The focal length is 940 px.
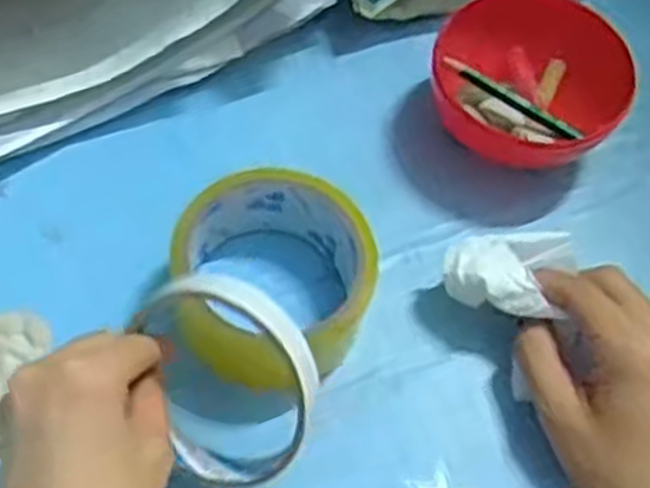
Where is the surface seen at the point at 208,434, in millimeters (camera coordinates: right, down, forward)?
(-54, 87, 430)

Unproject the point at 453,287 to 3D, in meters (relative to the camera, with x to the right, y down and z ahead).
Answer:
(0.059, 0.020, 0.447)

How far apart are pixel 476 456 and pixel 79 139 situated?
0.814ft

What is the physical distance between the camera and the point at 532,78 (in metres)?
0.52

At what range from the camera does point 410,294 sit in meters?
0.47

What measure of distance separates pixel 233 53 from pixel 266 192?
0.10 metres

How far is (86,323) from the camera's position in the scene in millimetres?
454

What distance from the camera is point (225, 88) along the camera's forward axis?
1.682 ft

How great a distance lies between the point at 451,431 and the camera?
44.2 cm

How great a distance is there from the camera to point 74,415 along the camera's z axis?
1.046 ft

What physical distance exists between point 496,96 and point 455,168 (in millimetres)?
43

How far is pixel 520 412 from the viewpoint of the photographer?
0.45 m

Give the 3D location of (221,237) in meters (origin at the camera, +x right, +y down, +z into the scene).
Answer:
(-0.052, -0.003, 0.460)

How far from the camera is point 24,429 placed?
0.32m

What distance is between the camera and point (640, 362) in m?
0.41

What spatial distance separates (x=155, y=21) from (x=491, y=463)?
0.27 meters

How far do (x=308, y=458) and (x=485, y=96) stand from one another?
214 millimetres

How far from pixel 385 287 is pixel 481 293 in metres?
0.05
